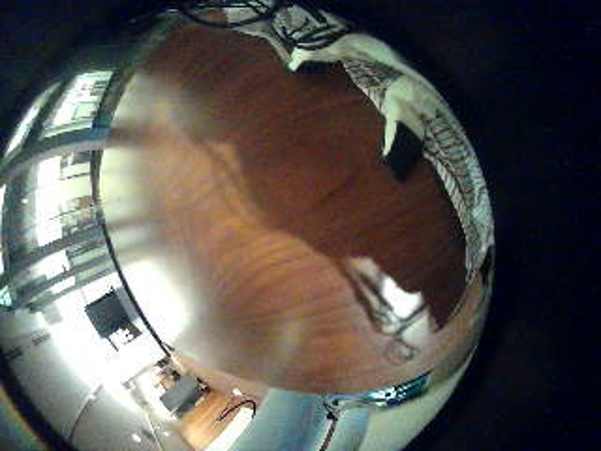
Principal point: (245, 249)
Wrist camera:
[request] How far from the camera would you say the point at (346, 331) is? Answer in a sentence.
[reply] The point at (346, 331) is at a depth of 0.060 m.
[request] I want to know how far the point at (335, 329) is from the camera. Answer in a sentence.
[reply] The distance between the lens and the point at (335, 329) is 0.064 m.
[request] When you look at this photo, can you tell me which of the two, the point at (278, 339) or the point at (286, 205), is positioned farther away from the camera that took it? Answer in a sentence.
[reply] Checking the point at (278, 339) against the point at (286, 205), the farther from the camera turns out to be the point at (278, 339).
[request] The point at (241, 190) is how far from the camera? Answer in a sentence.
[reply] Along the camera's viewing axis, the point at (241, 190) is 0.068 m out.
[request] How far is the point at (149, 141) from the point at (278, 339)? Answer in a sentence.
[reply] Taking depth into account, the point at (149, 141) and the point at (278, 339) are 0.206 m apart.
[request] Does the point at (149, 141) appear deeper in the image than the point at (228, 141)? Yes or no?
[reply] Yes
